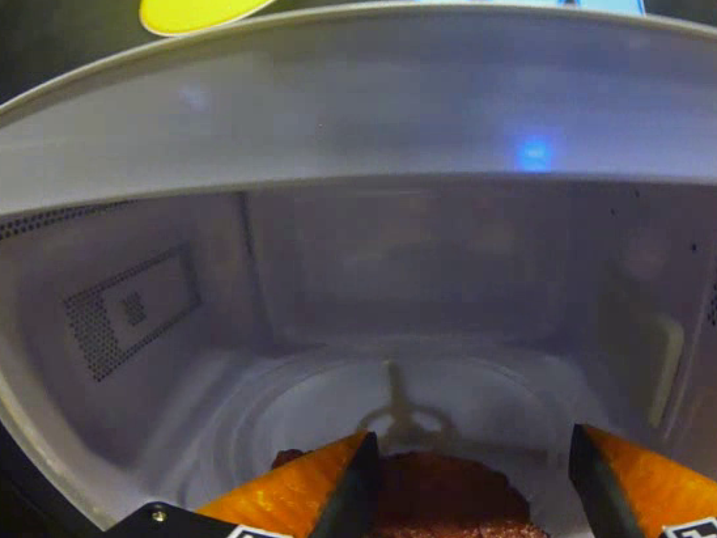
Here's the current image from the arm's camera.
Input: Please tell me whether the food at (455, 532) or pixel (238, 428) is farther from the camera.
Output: Pixel (238, 428).
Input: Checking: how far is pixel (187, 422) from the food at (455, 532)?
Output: 6.1 inches.
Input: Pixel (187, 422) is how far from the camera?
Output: 8.3 inches.
